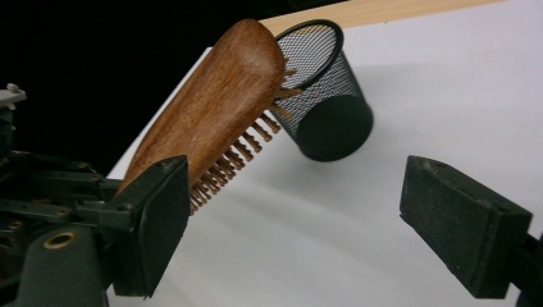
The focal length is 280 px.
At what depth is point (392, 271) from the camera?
7.58 inches

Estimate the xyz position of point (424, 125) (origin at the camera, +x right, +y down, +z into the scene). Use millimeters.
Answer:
(133, -23, 240)

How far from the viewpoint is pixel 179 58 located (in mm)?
1357

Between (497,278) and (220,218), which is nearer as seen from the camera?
(497,278)

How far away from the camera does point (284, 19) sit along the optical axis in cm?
54.3

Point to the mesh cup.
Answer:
(327,96)

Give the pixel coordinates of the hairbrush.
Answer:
[211, 109]

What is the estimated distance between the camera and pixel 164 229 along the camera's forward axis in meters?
0.076

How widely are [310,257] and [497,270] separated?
175mm

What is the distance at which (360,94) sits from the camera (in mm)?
246

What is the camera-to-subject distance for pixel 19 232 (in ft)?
0.526

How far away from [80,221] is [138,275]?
0.473 feet

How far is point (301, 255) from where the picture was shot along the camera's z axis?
235 mm

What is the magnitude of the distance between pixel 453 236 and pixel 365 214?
0.155m

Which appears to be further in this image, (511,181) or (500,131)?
(500,131)

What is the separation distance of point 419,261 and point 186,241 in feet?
0.780

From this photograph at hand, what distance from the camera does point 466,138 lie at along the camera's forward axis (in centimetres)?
21.5

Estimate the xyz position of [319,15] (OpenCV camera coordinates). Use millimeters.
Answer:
(84, -238, 481)

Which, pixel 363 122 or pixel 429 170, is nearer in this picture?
pixel 429 170
